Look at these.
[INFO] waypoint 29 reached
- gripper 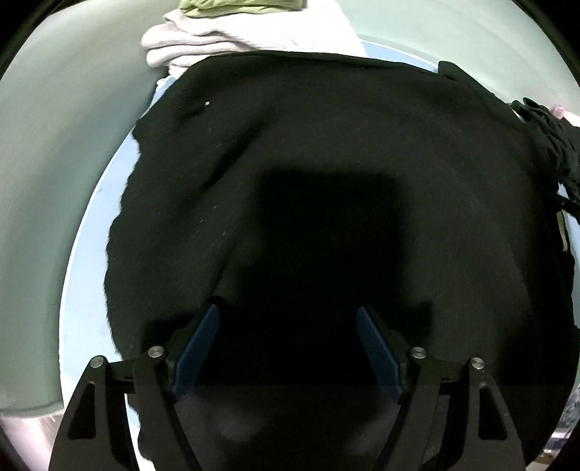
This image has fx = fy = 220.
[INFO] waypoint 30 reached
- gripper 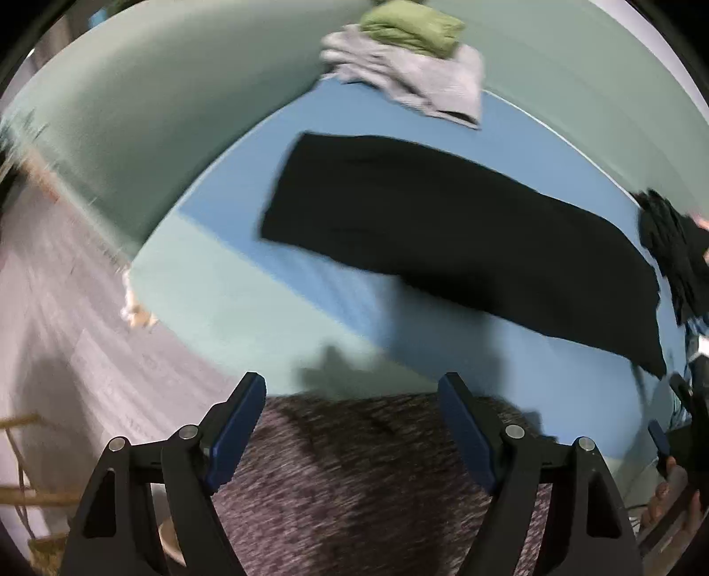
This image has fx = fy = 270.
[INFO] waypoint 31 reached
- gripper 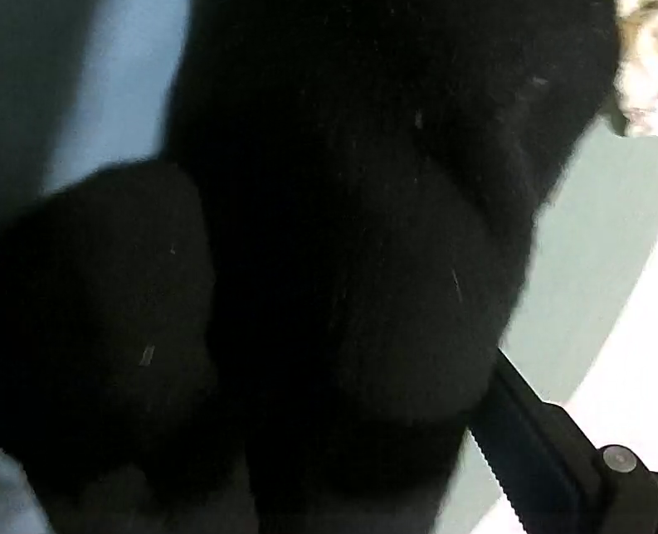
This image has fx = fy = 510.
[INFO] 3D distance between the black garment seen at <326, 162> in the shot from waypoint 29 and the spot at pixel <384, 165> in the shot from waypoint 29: 4.3 centimetres
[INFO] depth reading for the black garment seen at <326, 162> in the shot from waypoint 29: 13.9 centimetres
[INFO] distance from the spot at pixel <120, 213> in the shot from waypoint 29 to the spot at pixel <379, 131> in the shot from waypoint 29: 21.3 centimetres
